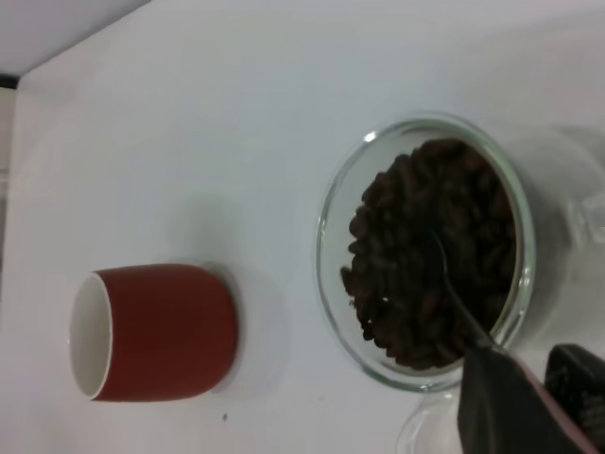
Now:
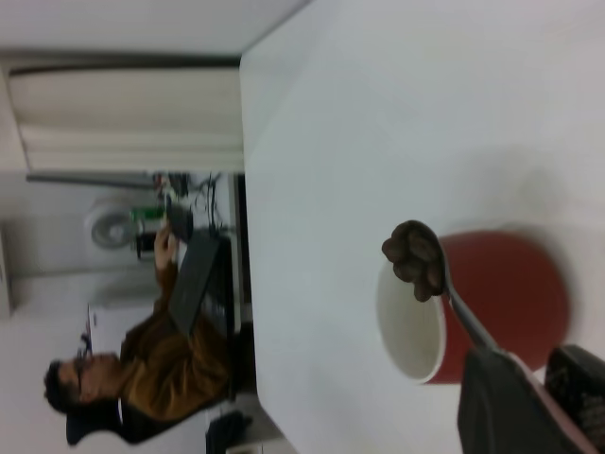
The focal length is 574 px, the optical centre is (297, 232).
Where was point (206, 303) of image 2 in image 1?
out of view
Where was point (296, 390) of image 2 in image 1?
[26, 430]
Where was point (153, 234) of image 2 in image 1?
out of view
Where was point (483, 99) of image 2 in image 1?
[198, 155]
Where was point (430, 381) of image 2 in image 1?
[98, 397]
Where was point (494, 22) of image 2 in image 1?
[210, 92]
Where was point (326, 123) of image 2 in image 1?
[84, 158]
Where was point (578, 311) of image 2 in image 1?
[241, 338]
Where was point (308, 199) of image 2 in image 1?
[60, 230]
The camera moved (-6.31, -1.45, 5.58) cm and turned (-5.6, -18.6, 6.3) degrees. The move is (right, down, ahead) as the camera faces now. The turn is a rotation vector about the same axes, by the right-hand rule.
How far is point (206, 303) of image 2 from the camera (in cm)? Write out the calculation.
In image 1: out of view, so can't triangulate
Depth by eye ≈ 160.2 cm
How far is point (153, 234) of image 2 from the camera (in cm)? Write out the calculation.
In image 1: out of view, so can't triangulate
Depth by eye ≈ 249.7 cm
